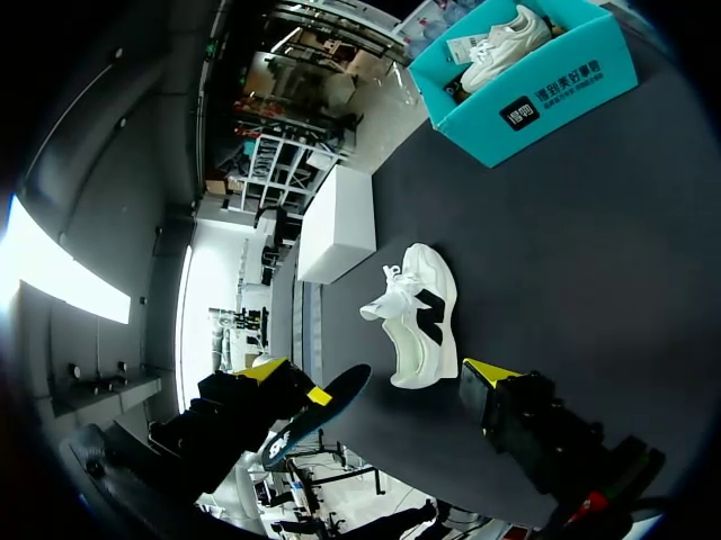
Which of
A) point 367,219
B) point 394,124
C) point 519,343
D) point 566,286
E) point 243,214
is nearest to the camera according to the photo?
point 566,286

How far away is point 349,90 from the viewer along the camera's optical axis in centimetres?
366.4

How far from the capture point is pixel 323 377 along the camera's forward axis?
0.963 metres

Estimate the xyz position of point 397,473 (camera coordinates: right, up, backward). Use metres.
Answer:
(0.054, -0.536, -0.479)

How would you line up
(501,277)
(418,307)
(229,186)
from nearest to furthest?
(501,277) → (418,307) → (229,186)

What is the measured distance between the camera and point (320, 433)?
5.524 ft

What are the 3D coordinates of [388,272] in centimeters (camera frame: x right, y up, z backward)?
(2.2, 0.8, -48.0)

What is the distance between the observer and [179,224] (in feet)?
11.990

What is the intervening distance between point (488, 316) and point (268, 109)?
361.4 cm

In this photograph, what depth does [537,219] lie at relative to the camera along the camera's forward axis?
1.006 ft

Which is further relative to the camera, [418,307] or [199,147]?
[199,147]

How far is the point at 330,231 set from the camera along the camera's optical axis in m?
0.664

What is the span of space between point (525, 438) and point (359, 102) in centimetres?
456.7

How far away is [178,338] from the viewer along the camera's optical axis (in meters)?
3.168

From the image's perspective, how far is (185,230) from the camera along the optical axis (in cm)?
371.4

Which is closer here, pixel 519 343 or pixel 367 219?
pixel 519 343

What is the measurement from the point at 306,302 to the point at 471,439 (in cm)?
112.1

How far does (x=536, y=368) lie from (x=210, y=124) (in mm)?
4519

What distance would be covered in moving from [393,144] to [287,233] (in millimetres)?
2270

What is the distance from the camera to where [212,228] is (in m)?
3.998

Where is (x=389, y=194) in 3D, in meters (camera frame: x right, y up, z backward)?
(0.036, 0.251, -0.687)

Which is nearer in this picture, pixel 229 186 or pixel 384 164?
pixel 384 164

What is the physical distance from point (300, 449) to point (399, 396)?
189.6 cm
